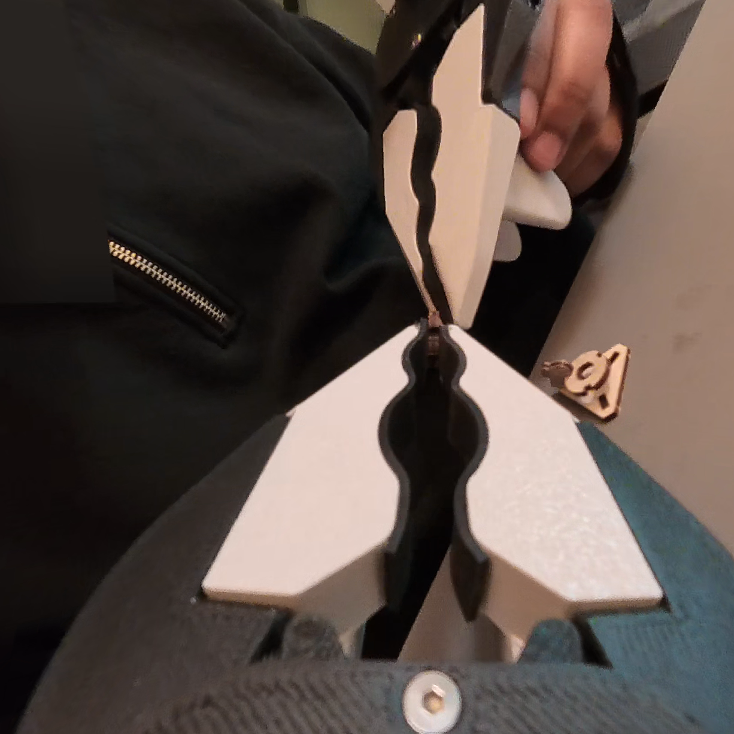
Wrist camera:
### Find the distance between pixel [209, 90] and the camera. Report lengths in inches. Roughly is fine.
11 inches

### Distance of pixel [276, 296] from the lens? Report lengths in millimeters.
267 millimeters

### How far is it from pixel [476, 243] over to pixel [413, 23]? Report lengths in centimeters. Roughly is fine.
11 centimeters

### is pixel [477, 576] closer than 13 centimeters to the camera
yes

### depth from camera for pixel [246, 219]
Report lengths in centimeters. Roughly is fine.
26 centimeters

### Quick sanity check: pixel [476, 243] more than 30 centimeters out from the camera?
no

